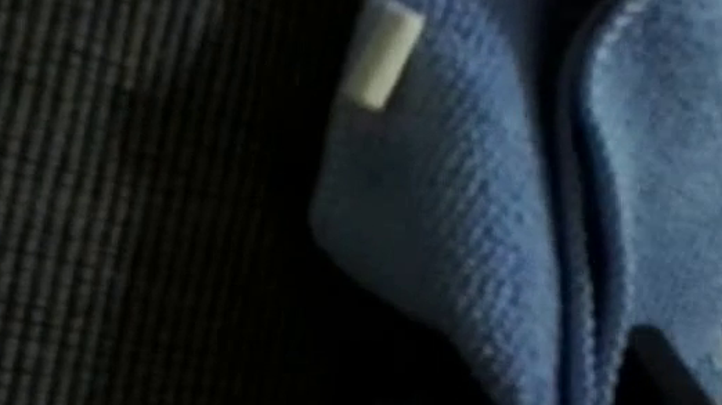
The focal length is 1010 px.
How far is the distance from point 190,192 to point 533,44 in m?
0.055

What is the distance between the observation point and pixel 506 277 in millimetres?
136

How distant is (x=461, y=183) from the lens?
137 mm

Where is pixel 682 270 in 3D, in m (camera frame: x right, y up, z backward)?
(0.051, -0.011, -0.161)

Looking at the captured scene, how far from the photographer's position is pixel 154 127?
15.3 centimetres

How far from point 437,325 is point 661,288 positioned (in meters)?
0.041

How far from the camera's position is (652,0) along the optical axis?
0.148m

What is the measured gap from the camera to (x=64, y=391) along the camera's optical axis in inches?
5.76

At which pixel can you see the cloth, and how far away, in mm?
(454,177), 137 mm

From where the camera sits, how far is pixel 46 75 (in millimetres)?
146

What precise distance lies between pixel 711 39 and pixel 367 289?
0.064 meters

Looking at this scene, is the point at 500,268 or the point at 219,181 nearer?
the point at 500,268

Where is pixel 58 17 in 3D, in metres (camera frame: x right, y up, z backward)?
(-0.043, 0.026, -0.147)

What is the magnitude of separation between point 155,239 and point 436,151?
0.045 meters

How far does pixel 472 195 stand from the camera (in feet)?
0.447

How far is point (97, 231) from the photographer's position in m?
0.149

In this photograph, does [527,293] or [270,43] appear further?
[270,43]
